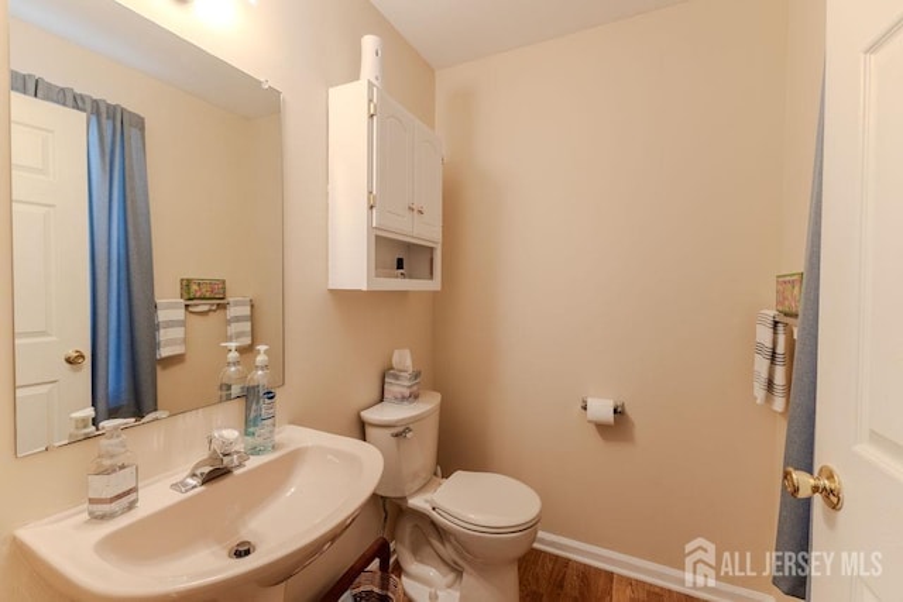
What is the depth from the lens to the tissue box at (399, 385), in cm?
162.4
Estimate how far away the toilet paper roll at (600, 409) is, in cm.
168.4
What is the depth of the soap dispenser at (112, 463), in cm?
74.0
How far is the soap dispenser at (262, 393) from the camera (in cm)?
103.5
